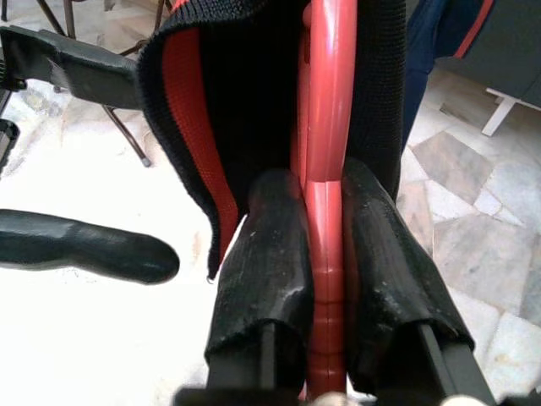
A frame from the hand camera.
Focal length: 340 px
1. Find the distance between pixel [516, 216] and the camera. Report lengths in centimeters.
106.2
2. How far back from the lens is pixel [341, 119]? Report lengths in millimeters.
66
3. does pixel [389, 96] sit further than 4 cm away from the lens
yes
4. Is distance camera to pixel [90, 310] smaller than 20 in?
no
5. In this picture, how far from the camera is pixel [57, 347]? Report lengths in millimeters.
812
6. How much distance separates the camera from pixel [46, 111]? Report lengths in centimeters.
132.3
